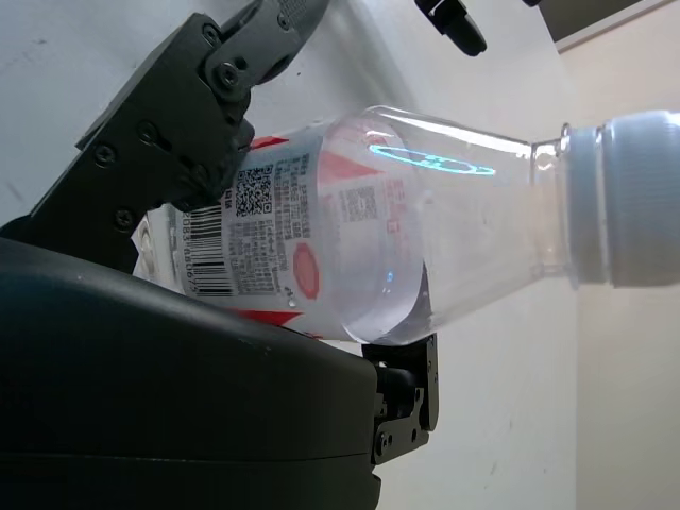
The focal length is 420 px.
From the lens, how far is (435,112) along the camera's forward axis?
0.381m

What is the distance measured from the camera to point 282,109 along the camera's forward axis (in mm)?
247

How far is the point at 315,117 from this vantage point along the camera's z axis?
267mm

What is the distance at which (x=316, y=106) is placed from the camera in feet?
0.878

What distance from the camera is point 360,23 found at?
30.7 centimetres

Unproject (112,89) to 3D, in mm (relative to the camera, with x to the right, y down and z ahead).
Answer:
(-102, -72, 179)

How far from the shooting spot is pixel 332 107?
27.9 centimetres

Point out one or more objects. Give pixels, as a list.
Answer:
- bottle [403, 233]

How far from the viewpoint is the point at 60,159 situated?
0.164m

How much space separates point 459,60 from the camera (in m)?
0.424

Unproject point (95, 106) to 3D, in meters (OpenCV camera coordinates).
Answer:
(-0.107, -0.063, 0.175)
